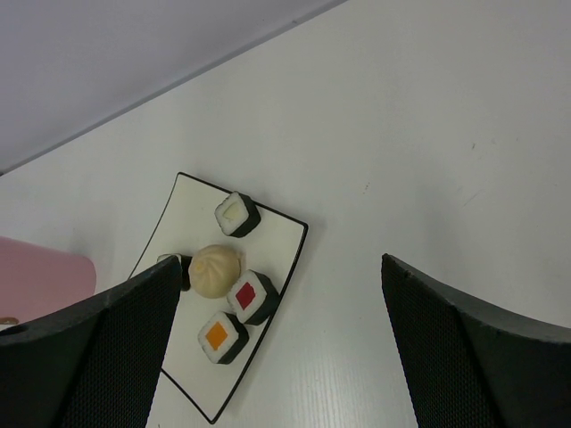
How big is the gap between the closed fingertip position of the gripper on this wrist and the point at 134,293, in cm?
6.2

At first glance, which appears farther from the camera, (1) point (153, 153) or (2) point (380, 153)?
(1) point (153, 153)

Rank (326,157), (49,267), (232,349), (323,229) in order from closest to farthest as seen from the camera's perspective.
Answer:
(232,349)
(323,229)
(326,157)
(49,267)

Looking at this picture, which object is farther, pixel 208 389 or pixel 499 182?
pixel 208 389

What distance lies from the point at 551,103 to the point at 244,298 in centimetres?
33.4

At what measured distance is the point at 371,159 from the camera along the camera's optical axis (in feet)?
1.217

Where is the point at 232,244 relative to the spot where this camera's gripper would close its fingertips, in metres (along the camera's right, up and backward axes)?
(-0.058, -0.014, -0.257)

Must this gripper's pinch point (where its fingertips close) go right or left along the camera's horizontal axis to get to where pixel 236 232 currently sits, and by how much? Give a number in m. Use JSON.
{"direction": "left", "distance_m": 0.050}

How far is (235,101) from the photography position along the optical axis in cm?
50.2

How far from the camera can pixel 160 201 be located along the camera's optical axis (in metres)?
0.503

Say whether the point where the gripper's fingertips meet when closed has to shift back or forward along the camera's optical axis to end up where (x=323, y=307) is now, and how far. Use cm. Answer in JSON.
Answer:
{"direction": "forward", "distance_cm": 19.1}

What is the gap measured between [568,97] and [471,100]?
0.076 metres

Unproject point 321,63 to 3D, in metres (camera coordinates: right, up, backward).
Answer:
(0.049, 0.196, -0.451)

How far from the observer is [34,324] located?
0.268ft

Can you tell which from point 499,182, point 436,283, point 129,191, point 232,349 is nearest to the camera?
point 436,283

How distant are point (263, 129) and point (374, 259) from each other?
0.746ft

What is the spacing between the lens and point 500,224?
0.294 metres

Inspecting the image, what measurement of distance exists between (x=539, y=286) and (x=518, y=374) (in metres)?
0.261

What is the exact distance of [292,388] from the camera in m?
0.327

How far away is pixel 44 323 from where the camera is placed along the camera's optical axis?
82 millimetres

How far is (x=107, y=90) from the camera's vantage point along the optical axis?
615 millimetres

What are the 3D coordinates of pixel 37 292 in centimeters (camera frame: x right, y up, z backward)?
(-31.4, -9.8, -44.0)

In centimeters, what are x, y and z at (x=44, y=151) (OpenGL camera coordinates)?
(-51.7, 13.8, -74.3)

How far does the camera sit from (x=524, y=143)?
307 mm

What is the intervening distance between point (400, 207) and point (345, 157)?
8.6cm

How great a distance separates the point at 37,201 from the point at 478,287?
29.42 inches

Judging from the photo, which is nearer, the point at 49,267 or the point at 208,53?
the point at 49,267
